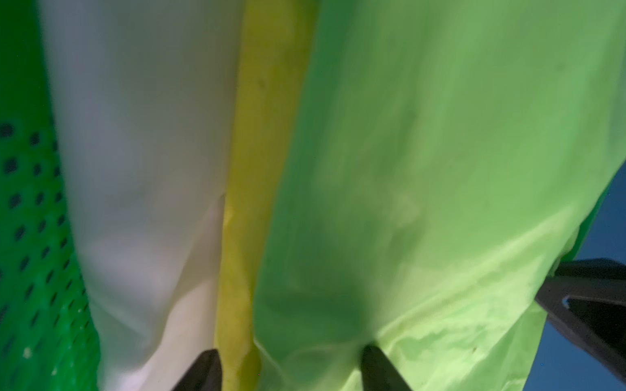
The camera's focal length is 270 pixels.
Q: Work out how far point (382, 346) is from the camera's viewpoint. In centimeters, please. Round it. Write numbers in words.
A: eleven centimetres
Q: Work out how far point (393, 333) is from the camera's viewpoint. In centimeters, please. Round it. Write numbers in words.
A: eleven centimetres
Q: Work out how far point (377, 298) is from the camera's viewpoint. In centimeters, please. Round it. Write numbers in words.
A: ten centimetres
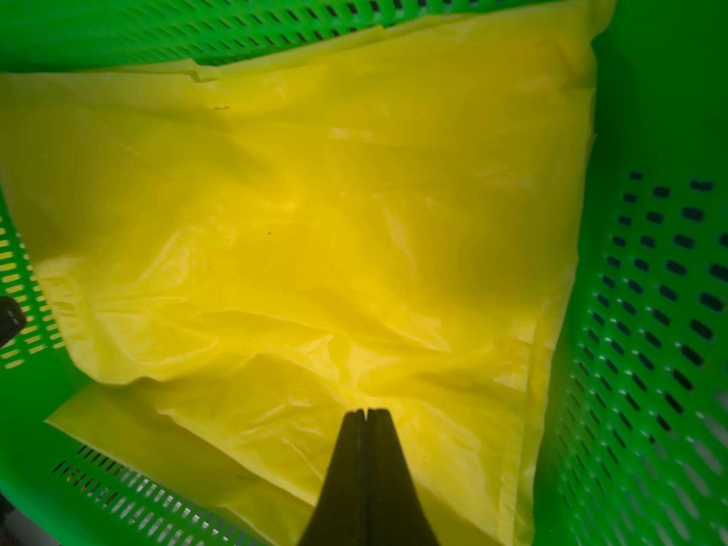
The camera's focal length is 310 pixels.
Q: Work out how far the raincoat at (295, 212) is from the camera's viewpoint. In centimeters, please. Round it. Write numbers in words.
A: fourteen centimetres
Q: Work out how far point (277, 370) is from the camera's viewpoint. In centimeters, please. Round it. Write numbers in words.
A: seventeen centimetres
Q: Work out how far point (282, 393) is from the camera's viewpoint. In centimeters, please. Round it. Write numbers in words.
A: seventeen centimetres
